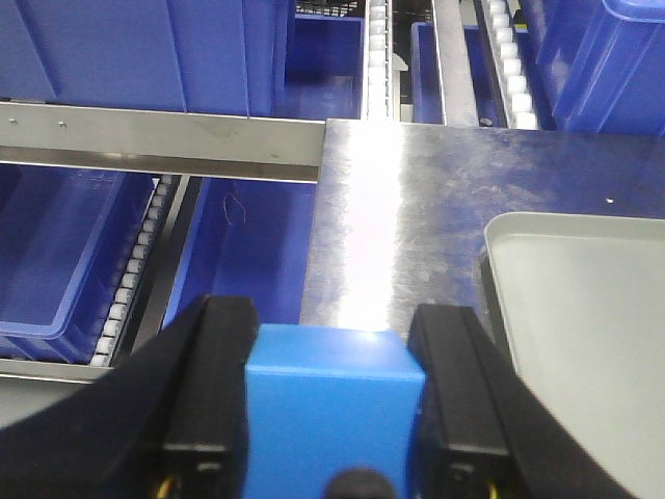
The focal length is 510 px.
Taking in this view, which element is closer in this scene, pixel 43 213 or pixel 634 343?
pixel 634 343

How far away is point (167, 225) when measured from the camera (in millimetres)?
1198

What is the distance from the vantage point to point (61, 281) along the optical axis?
105.9 cm

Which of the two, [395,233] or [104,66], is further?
[104,66]

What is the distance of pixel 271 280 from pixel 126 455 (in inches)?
40.05

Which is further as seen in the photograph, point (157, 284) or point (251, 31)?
point (157, 284)

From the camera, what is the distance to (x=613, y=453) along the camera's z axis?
29.5 cm

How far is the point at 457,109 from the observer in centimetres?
54.6

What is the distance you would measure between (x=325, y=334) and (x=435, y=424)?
0.038 m

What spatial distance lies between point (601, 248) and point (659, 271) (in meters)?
0.043

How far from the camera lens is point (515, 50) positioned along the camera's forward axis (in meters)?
0.660

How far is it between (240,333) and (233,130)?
0.480 meters

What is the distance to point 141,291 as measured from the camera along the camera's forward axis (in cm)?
108.0

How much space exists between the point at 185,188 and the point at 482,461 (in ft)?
4.101

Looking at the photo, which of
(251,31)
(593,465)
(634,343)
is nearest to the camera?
(593,465)

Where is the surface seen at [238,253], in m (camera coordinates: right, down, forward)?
(-0.181, 0.062, 1.122)

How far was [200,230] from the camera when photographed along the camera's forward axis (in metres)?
0.959

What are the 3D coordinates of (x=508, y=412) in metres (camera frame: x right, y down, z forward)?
(0.030, 0.029, 0.081)

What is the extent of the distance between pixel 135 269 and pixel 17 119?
1.882 ft

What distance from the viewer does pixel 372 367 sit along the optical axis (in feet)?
0.308

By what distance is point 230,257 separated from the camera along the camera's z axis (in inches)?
43.86

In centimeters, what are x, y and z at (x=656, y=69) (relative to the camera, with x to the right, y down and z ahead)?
(31.1, -14.5, 47.8)

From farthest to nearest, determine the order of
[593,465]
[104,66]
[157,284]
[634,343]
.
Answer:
1. [157,284]
2. [104,66]
3. [634,343]
4. [593,465]
